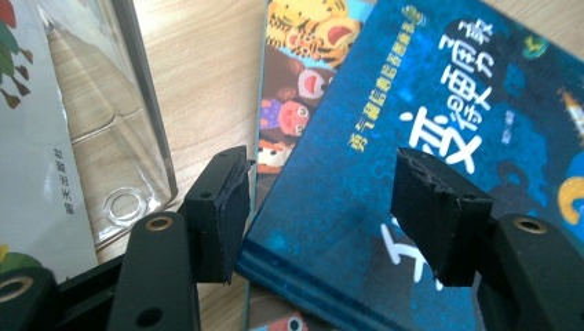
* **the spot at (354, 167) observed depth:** 12.1 centimetres.
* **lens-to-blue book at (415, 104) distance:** 14.3 centimetres.
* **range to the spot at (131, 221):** 11.8 centimetres.
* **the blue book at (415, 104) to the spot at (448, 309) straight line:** 8.9 centimetres.
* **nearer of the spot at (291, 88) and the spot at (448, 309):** The spot at (448, 309).
